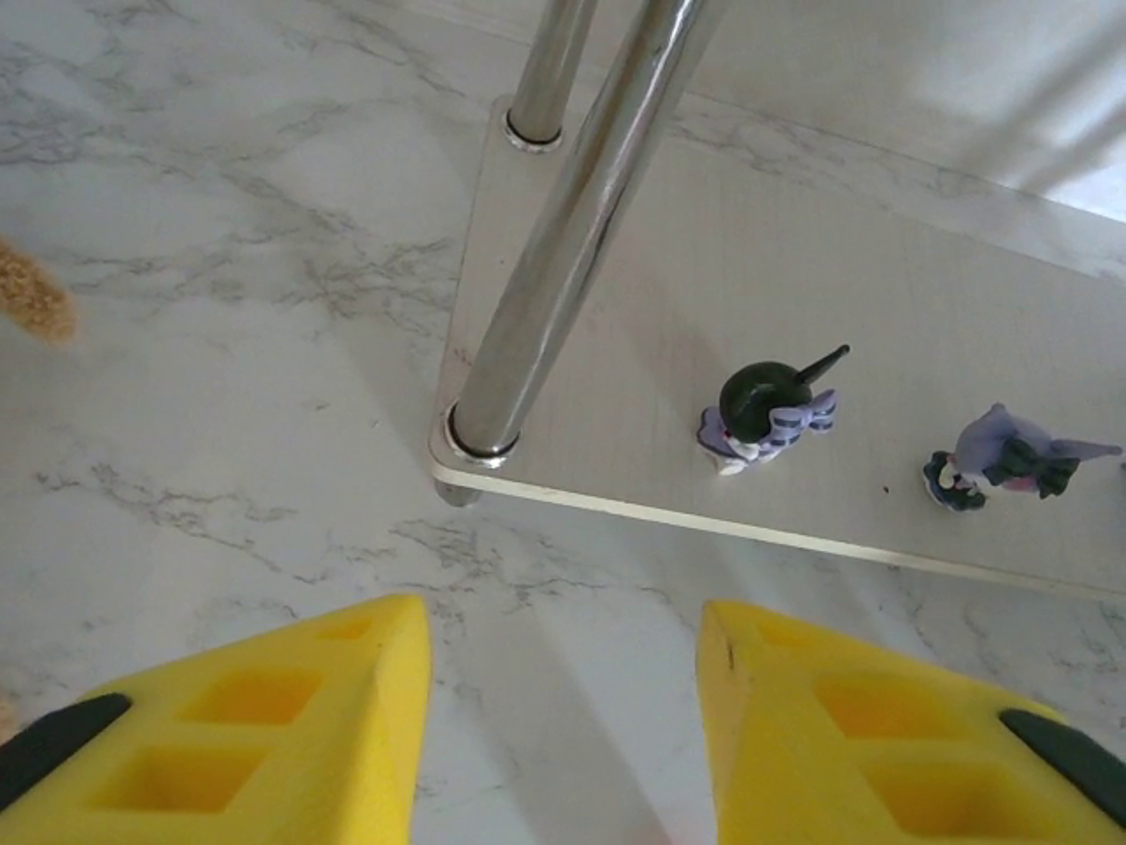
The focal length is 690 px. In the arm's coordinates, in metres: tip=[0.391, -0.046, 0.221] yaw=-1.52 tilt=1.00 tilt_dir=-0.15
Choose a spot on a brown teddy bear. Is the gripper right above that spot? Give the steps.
Brown teddy bear: pixel (32, 300)
Going straight down, the gripper lands at: (411, 707)
Error right in the picture ≈ -0.159 m
Error up in the picture ≈ 0.131 m
Picture right, in the arm's axes = (cos(yaw), sin(yaw)) = (cos(-1.52), sin(-1.52)) = (0.051, -0.999)
Picture up, in the arm's axes = (-sin(yaw), cos(yaw)) = (0.999, 0.051)
Move = error right × picture right + error up × picture up = -0.159 × (0.051, -0.999) + 0.131 × (0.999, 0.051) = (0.123, 0.166) m
Goal = tip + move = (0.391, -0.046) + (0.123, 0.166) = (0.514, 0.120) m
Length of the move = √(0.123² + 0.166²) = 0.207 m
Lined up (within 0.02 m)? 0.207 ≥ 0.02, so no
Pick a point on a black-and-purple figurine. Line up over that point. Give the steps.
Black-and-purple figurine: pixel (767, 404)
Going straight down, the gripper lands at: (411, 707)
Error right in the picture ≈ 0.103 m
Error up in the picture ≈ 0.098 m
Picture right, in the arm's axes = (cos(yaw), sin(yaw)) = (cos(-1.52), sin(-1.52)) = (0.051, -0.999)
Picture up, in the arm's axes = (-sin(yaw), cos(yaw)) = (0.999, 0.051)
Move = error right × picture right + error up × picture up = 0.103 × (0.051, -0.999) + 0.098 × (0.999, 0.051) = (0.103, -0.098) m
Goal = tip + move = (0.391, -0.046) + (0.103, -0.098) = (0.494, -0.144) m
Length of the move = √(0.103² + (-0.098)²) = 0.142 m
Lined up before moving (within 0.02 m)? 0.142 ≥ 0.02, so no
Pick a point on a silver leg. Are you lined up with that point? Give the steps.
Silver leg: pixel (549, 286)
Going straight down, the gripper lands at: (411, 707)
Error right in the picture ≈ 0.005 m
Error up in the picture ≈ 0.084 m
Picture right, in the arm's axes = (cos(yaw), sin(yaw)) = (cos(-1.52), sin(-1.52)) = (0.051, -0.999)
Picture up, in the arm's axes = (-sin(yaw), cos(yaw)) = (0.999, 0.051)
Move = error right × picture right + error up × picture up = 0.005 × (0.051, -0.999) + 0.084 × (0.999, 0.051) = (0.084, -0.001) m
Goal = tip + move = (0.391, -0.046) + (0.084, -0.001) = (0.475, -0.047) m
Length of the move = √(0.084² + (-0.001)²) = 0.084 m
Lined up (within 0.02 m)? 0.084 ≥ 0.02, so no
